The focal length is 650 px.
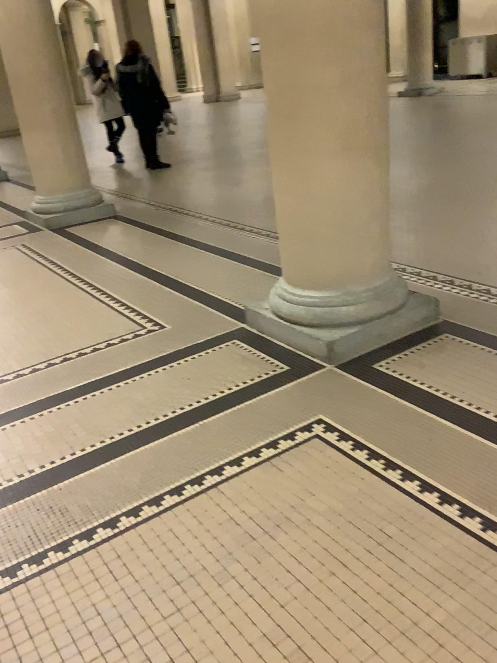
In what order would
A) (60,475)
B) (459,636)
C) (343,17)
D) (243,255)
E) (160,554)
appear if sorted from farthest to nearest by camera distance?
(243,255) → (343,17) → (60,475) → (160,554) → (459,636)

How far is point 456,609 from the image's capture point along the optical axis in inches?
63.5

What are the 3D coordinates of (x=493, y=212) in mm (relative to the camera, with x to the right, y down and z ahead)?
(1820, -883, 4806)

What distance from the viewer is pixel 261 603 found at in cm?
171

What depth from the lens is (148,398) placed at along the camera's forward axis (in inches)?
113

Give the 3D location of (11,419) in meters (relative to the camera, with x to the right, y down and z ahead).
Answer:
(-1.03, 0.38, 2.82)

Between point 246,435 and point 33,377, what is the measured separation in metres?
1.29

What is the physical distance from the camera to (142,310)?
3910 millimetres

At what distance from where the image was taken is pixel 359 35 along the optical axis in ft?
8.70

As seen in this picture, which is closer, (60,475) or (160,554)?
(160,554)

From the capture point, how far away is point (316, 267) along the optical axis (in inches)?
121

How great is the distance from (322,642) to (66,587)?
76cm

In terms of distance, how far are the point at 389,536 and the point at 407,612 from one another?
0.94 feet

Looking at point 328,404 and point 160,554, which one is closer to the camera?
point 160,554

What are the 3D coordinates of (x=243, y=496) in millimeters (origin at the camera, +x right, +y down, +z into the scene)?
(-18, 548, 2149)

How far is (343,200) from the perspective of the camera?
114 inches

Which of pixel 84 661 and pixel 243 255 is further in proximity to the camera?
pixel 243 255

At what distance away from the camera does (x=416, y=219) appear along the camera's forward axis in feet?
16.2

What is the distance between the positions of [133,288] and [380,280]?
1.79 meters

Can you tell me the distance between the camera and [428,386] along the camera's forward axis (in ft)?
8.71

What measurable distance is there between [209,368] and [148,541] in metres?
1.18

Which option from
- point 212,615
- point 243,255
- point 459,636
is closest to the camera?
point 459,636

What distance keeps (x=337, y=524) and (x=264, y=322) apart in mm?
1644
